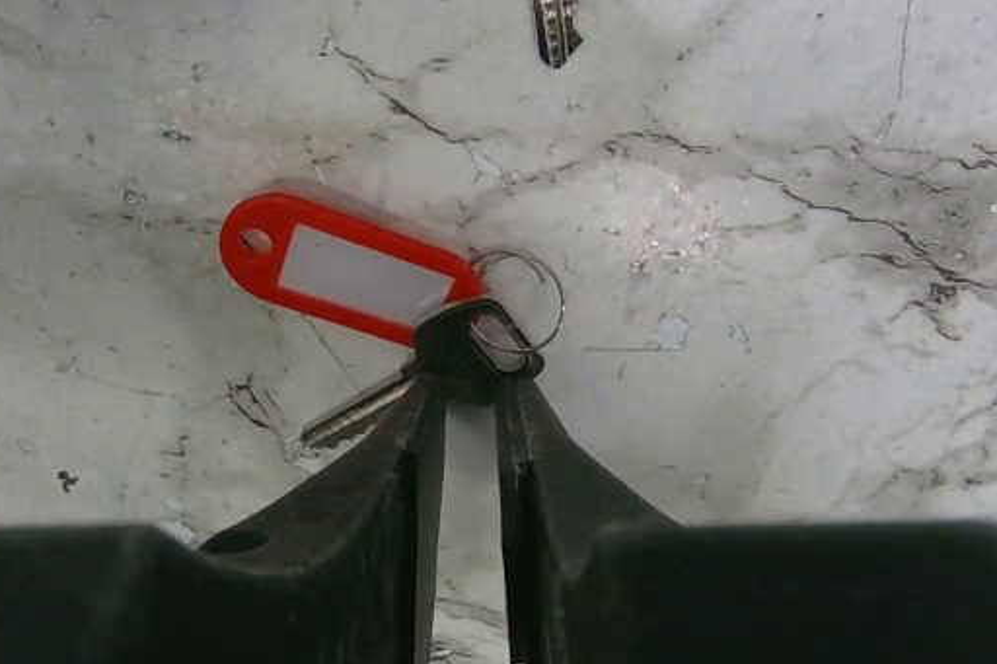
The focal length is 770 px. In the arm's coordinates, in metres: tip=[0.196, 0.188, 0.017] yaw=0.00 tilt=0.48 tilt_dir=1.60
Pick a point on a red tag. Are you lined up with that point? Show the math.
Red tag: at (347, 271)
Going straight down, the gripper lands at: (471, 389)
Error right in the picture: about -0.022 m
Error up in the picture: about 0.025 m
Picture right, in the arm's axes = (cos(yaw), sin(yaw)) = (cos(0.00), sin(0.00)) = (1.000, 0.000)
Picture up, in the arm's axes = (-sin(yaw), cos(yaw)) = (0.000, 1.000)
Move = error right * picture right + error up * picture up = -0.022 * (1.000, 0.000) + 0.025 * (0.000, 1.000) = (-0.022, 0.025) m
New position = tip + move = (0.196, 0.188) + (-0.022, 0.025) = (0.174, 0.213) m
Distance to move = sqrt((-0.022)^2 + 0.025^2) = 0.033 m
Lined up (within 0.02 m)? 0.033 >= 0.02, so no
